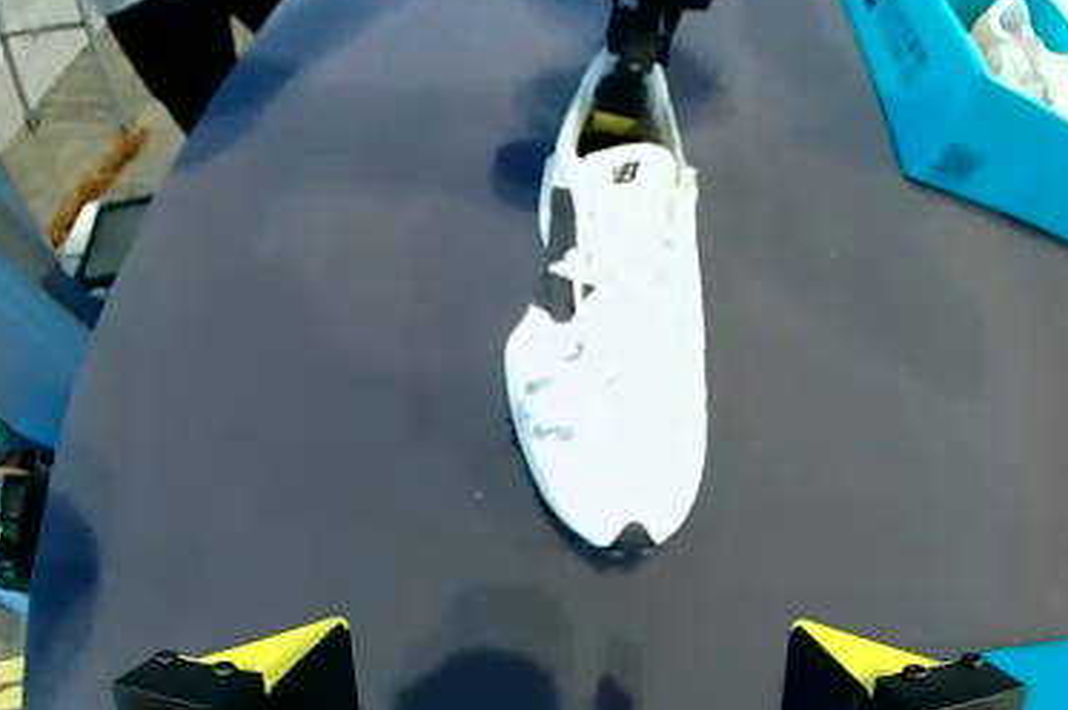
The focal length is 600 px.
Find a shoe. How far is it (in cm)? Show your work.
Location: (605, 350)
Edge pixels: (528, 308), (700, 302)
Span in the image = sqrt((700 - 528)^2 + (308 - 302)^2) = 172 px
Physical span: about 9.1 cm
Distance = focal length * physical span / span in the image = 600 * 9.1 / 172 = 31.7 cm
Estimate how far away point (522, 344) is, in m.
0.324
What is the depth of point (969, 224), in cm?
45.5
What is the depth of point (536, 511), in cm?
33.9
